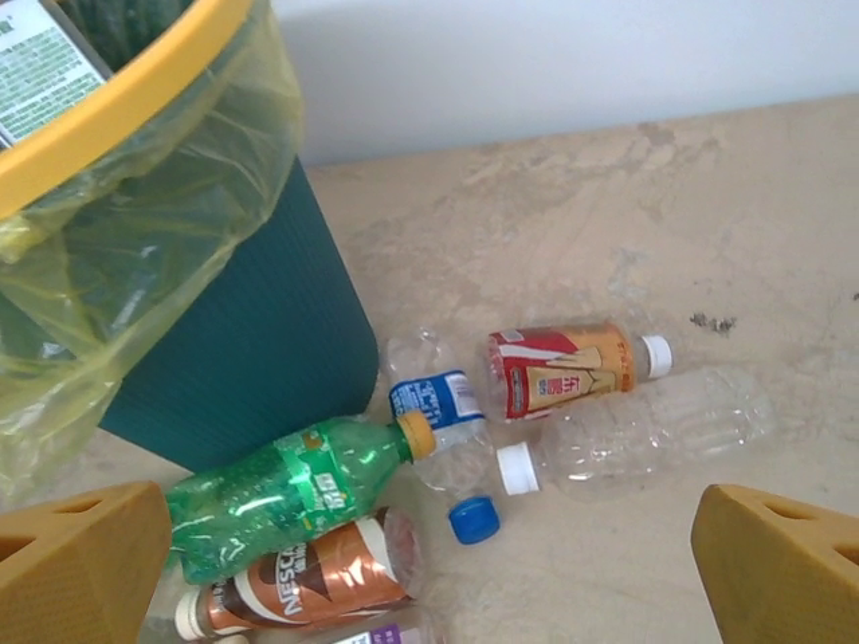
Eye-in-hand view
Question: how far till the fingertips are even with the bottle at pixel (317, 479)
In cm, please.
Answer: Around 15.7 cm.

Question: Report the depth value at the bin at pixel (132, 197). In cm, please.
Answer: Around 20.0 cm.

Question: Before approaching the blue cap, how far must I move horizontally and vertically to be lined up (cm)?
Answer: Right: 2.8 cm, down: 19.2 cm.

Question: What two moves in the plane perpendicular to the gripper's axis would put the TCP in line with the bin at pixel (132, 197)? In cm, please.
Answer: Left: 11.5 cm, up: 2.4 cm.

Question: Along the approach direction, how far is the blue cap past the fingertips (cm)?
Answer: Around 17.1 cm.

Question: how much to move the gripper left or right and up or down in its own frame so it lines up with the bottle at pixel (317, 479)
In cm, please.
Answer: Left: 6.4 cm, down: 14.4 cm.

